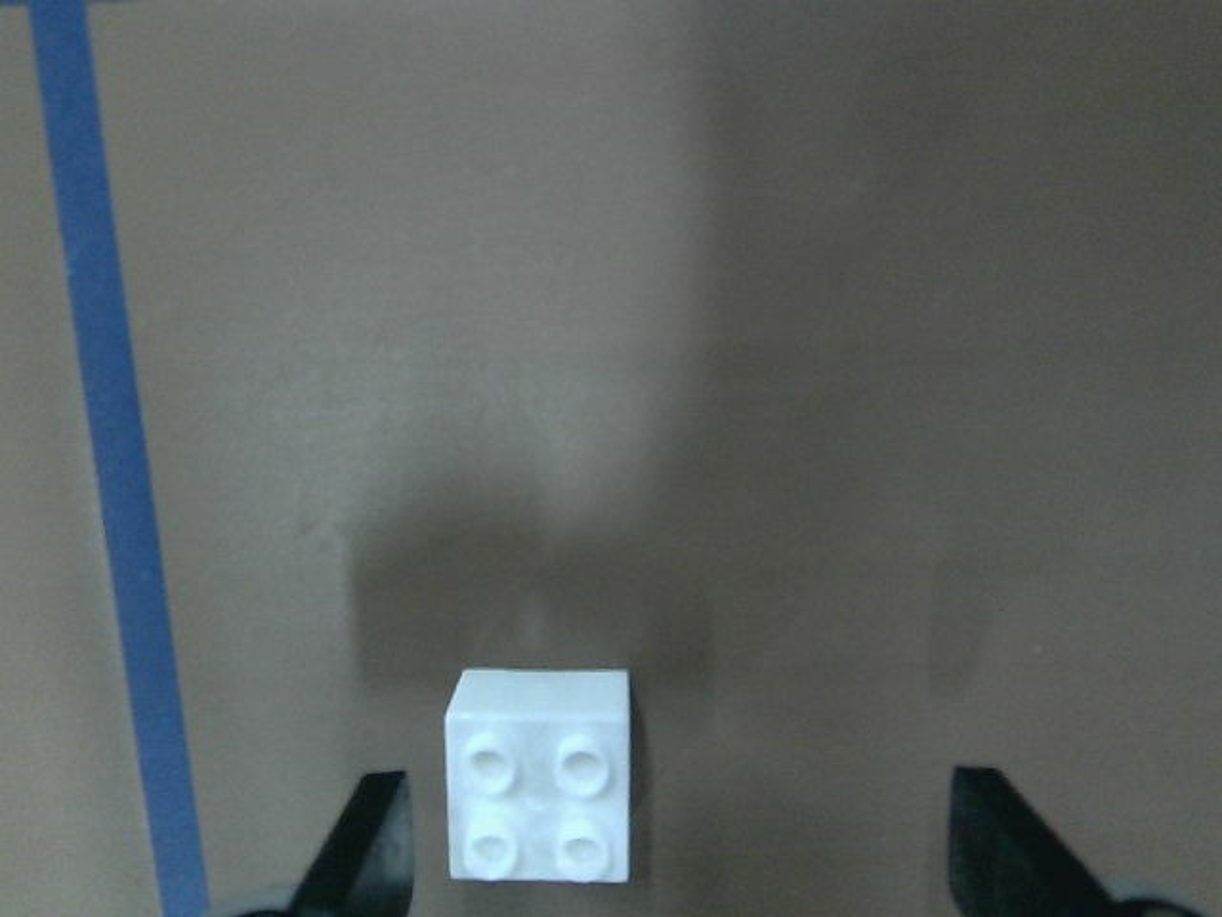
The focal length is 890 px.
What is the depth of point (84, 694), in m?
0.173
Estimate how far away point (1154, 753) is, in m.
0.175
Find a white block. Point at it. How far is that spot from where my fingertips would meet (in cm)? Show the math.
Where the fingertips would meet: at (684, 779), depth ≈ 16.0 cm
White block: at (537, 740), depth ≈ 15.7 cm
Forward = object depth - fingertip depth = 15.7 - 16.0 = -0.3 cm
Right of the fingertips ≈ -2.6 cm
Down from the fingertips ≈ -0.8 cm
Straight-line distance = sqrt(forward^2 + right^2 + down^2) = sqrt((-0.3)^2 + (-2.6)^2 + (-0.8)^2) = 2.7 cm
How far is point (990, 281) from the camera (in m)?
0.158
